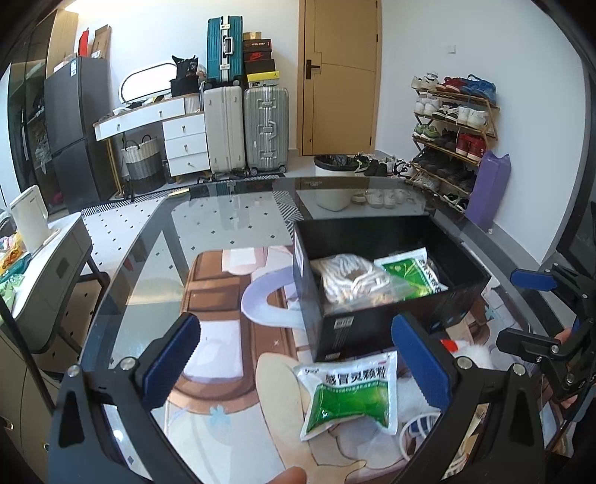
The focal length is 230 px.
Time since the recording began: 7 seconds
How far off is the black box seen at (373, 324) from the green sachet seen at (414, 270)?
Answer:
approx 108 mm
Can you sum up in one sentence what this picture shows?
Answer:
Gripper jaws with blue pads reach over a glass table holding an open black box and a green-and-white packet, with suitcases, a door and a shoe rack in the background.
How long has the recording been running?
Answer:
7 seconds
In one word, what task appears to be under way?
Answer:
Packing
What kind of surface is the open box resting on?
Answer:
A glass tabletop
